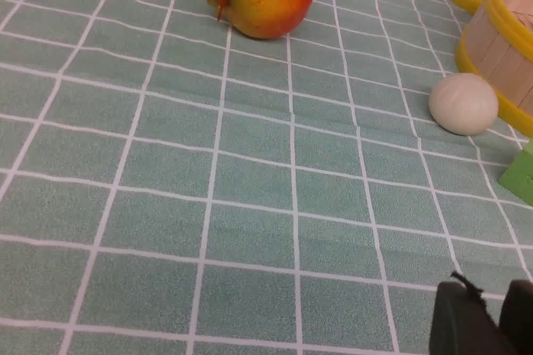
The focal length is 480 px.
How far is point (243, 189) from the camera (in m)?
0.27
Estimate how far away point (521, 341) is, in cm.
10.2
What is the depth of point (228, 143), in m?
0.29
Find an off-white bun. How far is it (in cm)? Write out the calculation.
Location: (463, 103)
Endpoints: (440, 80), (488, 128)
Size in pixels = sqrt((488 - 440)^2 + (128 - 80)^2) = 68 px
Actual size ≈ 5.1 cm
Distance from the camera = focal length * actual size / size in pixels = 480 * 5.1 / 68 = 36.0 cm
